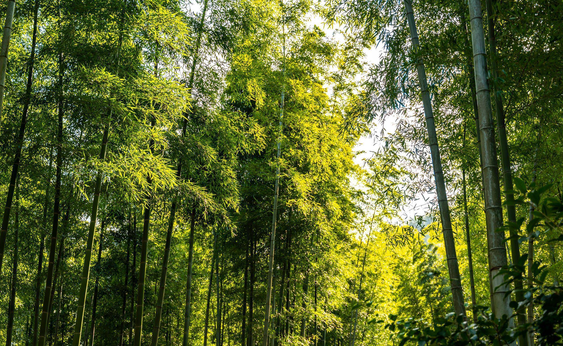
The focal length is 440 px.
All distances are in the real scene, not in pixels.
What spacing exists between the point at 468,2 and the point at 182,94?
10.1ft

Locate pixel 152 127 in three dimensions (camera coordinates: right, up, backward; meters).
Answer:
(-1.47, 0.52, -5.00)

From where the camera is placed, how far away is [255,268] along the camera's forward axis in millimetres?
8719

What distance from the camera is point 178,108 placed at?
186 inches

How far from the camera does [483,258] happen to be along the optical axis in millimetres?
10609

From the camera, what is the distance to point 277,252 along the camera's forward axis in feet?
26.8

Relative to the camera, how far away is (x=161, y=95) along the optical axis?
452cm

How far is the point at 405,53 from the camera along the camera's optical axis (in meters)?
4.50

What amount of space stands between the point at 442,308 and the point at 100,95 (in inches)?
507

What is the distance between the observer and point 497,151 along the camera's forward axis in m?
4.41

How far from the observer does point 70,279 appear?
26.8 ft

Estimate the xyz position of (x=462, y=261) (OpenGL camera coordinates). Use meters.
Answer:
(5.73, -2.80, -13.89)

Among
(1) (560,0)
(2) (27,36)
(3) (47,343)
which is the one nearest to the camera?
(1) (560,0)

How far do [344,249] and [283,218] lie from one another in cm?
284

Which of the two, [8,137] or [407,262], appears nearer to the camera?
[8,137]

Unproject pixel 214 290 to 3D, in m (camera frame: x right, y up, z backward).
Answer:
(-2.03, -3.59, -13.38)

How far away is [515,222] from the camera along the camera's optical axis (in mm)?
1396

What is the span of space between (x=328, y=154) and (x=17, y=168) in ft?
15.4

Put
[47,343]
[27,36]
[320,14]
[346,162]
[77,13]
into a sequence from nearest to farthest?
[77,13] → [320,14] → [27,36] → [346,162] → [47,343]

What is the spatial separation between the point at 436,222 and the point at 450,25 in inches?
98.7

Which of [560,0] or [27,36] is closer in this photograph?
[560,0]

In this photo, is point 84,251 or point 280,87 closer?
point 280,87

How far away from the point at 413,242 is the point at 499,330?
4132 mm
